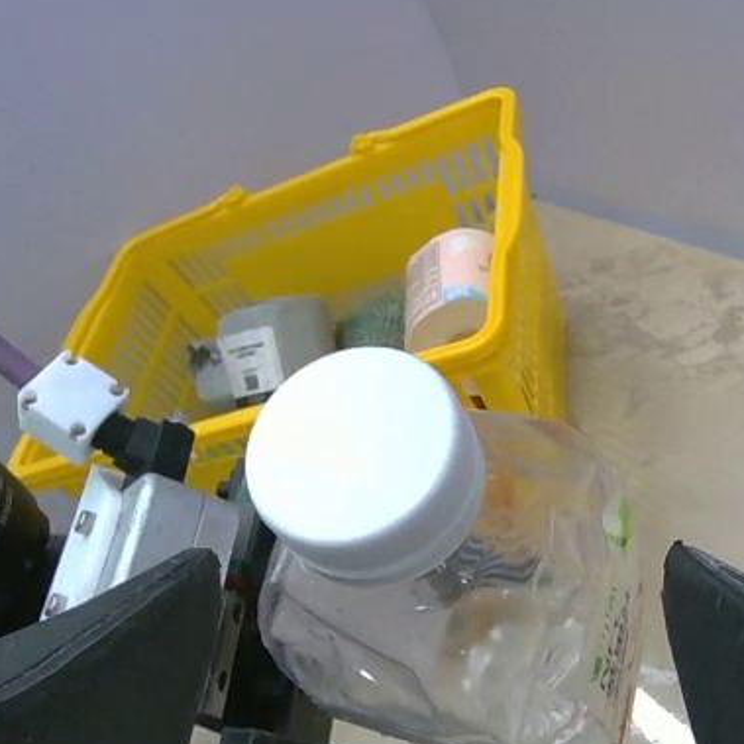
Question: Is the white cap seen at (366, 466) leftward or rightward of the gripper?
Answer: left

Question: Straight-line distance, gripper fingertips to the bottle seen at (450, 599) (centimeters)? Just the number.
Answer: 0.8

